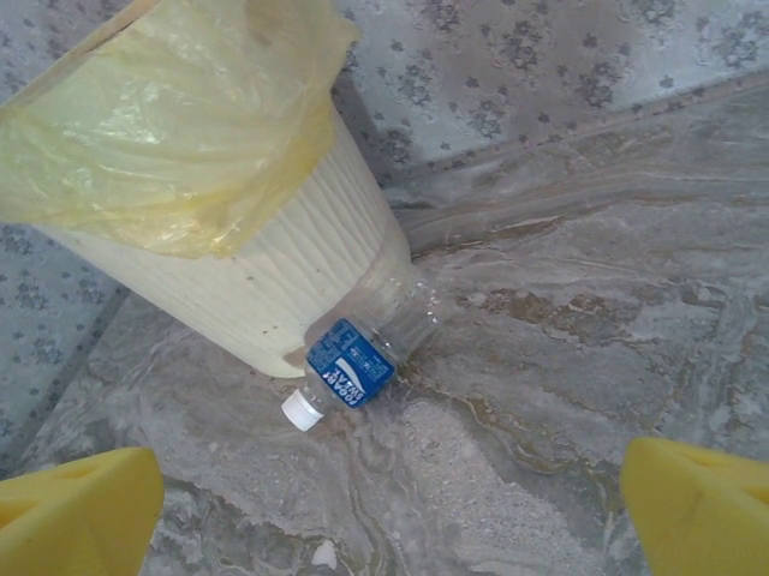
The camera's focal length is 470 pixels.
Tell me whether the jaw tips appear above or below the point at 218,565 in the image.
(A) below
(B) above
(B) above
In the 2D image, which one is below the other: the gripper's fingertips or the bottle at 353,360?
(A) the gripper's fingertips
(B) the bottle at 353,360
(A) the gripper's fingertips
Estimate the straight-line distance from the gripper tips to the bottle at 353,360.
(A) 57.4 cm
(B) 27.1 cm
(B) 27.1 cm
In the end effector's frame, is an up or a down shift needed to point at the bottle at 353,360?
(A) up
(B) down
(B) down
